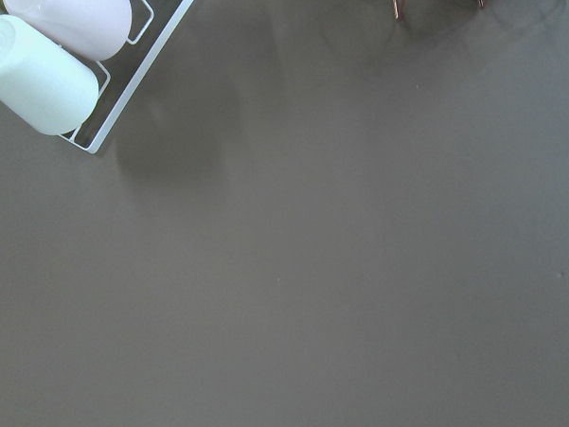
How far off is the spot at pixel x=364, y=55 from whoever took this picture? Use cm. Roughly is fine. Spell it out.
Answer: forty-seven centimetres
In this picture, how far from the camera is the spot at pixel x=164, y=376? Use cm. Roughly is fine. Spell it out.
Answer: forty-four centimetres
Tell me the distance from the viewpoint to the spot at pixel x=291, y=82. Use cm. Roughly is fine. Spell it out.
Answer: forty-seven centimetres
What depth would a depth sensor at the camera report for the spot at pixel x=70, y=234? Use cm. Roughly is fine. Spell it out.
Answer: forty-seven centimetres
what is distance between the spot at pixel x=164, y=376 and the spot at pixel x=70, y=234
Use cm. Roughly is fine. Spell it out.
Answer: eighteen centimetres
